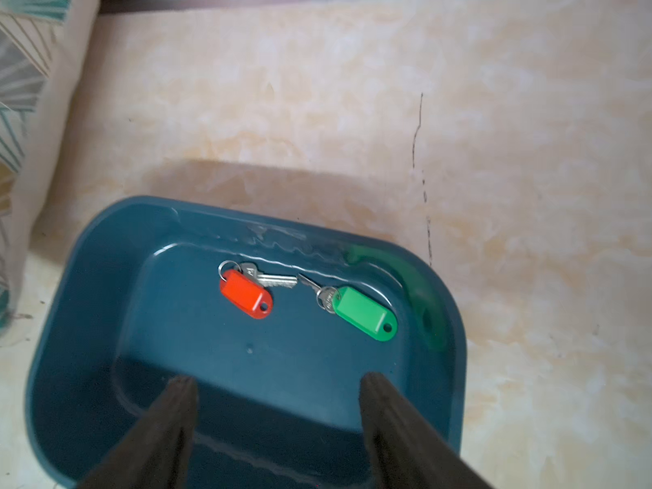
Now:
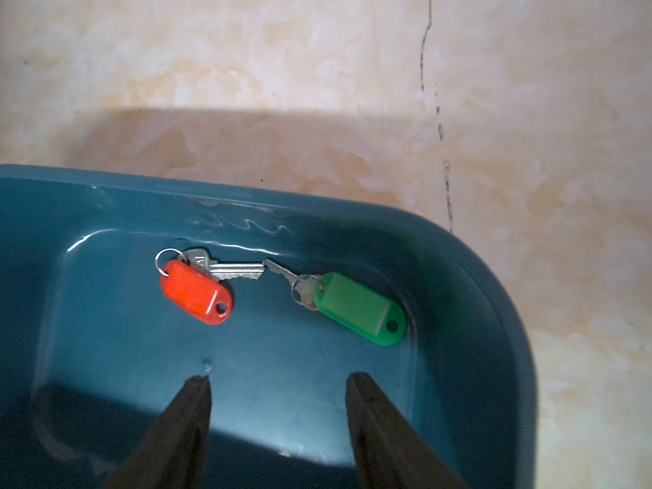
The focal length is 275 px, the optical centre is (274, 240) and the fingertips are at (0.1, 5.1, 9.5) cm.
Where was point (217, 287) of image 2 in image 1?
[262, 291]
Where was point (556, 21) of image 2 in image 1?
[504, 132]
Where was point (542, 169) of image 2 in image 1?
[493, 227]
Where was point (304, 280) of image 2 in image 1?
[326, 290]
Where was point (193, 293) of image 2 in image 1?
[244, 295]
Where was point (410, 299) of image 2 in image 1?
[400, 309]
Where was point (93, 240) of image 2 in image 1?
[171, 251]
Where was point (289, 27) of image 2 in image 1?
[323, 117]
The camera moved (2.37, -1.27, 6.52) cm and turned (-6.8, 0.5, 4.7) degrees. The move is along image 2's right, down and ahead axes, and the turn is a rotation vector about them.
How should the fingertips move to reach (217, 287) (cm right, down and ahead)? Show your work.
In image 1: (262, 291)
Lens distortion: small
With the camera's turn undone = (262, 291) rotated by (6.8, -0.5, -4.7) degrees = (263, 259)
Disparity in x = 263 − 217 = 46 px
Pixels from centre = 263 − 274 = -11 px
Depth = (focal length × move right − pixels from centre × move ahead) / disparity = (275 × 2.37 − (-11) × 6.52) / 46 = (651.75 − (-71.72)) / 46 = 723.47 / 46 = 15.7 cm
Right of the camera ≈ -3.3 cm
Down from the camera ≈ 2.5 cm
From the fingertips = (right, down, depth) − fingertips = (-3.3, 2.5, 15.7) − (0.1, 5.1, 9.5) = (-3.4, -2.6, 6.2) cm
Between the fingers? no
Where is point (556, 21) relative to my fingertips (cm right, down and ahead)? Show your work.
In image 1: (504, 132)
Lens distortion: small
With the camera's turn undone = (504, 132) rotated by (6.8, -0.5, -4.7) degrees = (502, 73)
Disparity in x = 502 − 556 = -54 px
Pixels from centre = 502 − 274 = 228 px
Depth = (focal length × move right − pixels from centre × move ahead) / disparity = (275 × 2.37 − 228 × 6.52) / (-54) = (651.75 − 1486.56) / (-54) = -834.81 / (-54) = 15.5 cm
Right of the camera ≈ 16.0 cm
Down from the camera ≈ -11.6 cm
From the fingertips = (right, down, depth) − fingertips = (16.0, -11.6, 15.5) − (0.1, 5.1, 9.5) = (15.9, -16.7, 6.0) cm
Between the fingers? no
